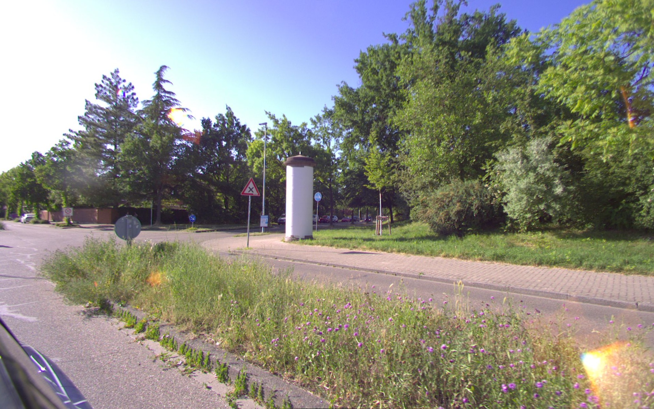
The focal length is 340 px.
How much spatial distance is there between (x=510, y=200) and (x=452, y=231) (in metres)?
2.56

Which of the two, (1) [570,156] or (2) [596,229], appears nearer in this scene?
(2) [596,229]

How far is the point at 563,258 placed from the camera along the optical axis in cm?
932

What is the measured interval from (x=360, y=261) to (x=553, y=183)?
7.03 metres

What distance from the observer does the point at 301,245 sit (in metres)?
15.3

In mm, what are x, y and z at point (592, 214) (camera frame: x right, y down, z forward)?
(9202, 372, 11545)

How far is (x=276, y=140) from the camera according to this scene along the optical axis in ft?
91.5

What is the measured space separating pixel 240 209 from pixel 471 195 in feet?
130

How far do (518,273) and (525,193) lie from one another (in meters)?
4.25

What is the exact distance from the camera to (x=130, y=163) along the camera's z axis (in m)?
34.6

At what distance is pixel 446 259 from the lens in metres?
10.9

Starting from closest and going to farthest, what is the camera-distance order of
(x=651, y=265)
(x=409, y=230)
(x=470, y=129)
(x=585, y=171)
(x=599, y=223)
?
(x=651, y=265) < (x=599, y=223) < (x=585, y=171) < (x=409, y=230) < (x=470, y=129)

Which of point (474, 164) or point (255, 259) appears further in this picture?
point (474, 164)

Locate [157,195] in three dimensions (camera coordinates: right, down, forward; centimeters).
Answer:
(-2165, -101, 4483)

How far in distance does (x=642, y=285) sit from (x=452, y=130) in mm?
14330

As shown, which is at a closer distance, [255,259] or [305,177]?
[255,259]

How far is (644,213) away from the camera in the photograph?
1029 centimetres

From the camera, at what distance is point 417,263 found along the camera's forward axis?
10234 mm

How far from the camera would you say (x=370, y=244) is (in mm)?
13451

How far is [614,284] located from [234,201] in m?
43.7

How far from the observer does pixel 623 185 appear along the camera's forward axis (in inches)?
414

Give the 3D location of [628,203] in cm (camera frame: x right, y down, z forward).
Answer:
(983, 0, 1087)

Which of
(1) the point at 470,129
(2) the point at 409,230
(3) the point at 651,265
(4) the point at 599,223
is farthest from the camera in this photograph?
(1) the point at 470,129
